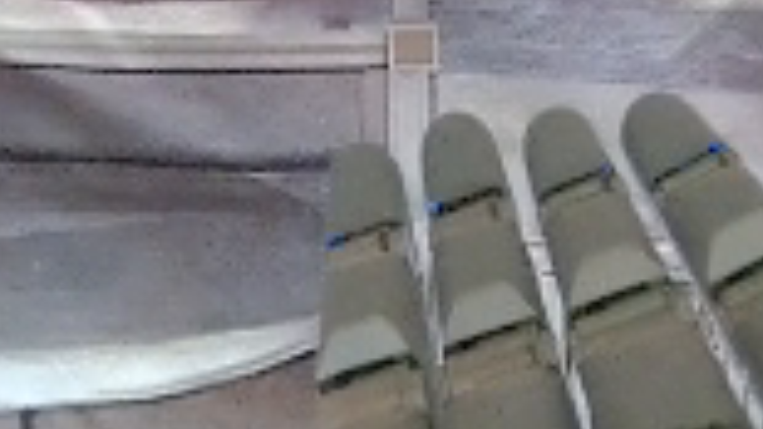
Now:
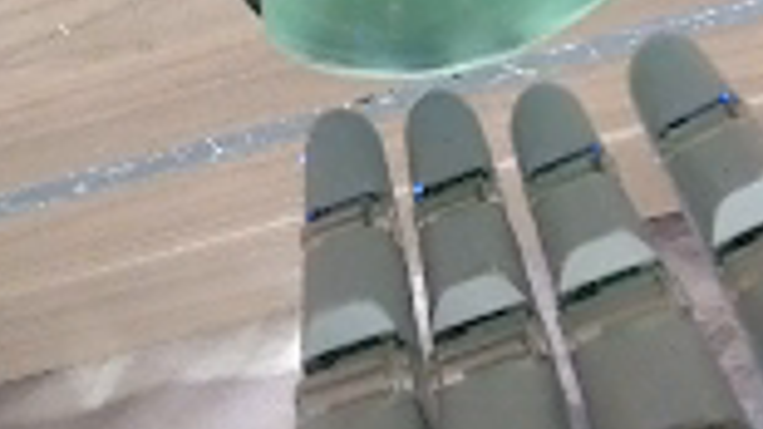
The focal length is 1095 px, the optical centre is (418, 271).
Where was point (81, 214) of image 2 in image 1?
out of view
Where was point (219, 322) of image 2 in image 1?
out of view
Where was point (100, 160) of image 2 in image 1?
out of view
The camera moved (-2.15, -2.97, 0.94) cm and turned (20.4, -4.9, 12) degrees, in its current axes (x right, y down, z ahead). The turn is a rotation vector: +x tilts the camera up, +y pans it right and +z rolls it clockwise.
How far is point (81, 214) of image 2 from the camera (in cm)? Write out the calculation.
In image 1: out of view, so can't triangulate
Depth by eye ≈ 35.9 cm
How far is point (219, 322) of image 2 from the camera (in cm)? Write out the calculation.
In image 1: out of view, so can't triangulate
Depth by eye ≈ 58.5 cm
